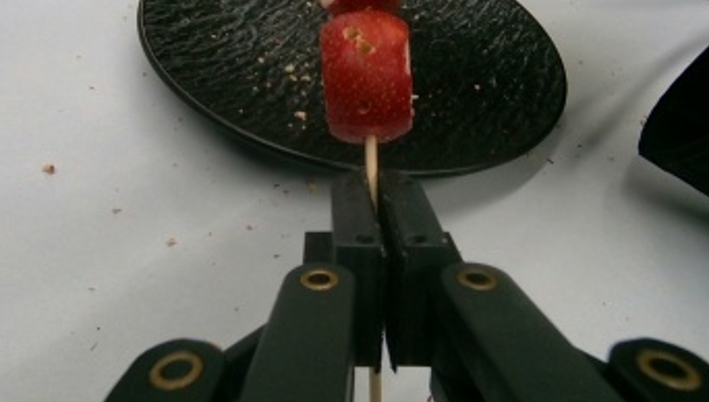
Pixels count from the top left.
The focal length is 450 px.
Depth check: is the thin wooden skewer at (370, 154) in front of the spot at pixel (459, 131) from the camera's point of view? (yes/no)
yes
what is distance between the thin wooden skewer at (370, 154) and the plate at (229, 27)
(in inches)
Somewhere around 6.0 inches.
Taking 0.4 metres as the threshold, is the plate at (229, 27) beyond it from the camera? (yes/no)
no
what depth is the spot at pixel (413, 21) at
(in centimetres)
Its depth is about 25.6 centimetres.
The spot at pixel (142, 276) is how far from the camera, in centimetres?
Maybe 14.2 centimetres.
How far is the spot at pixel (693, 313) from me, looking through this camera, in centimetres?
17.8 centimetres.
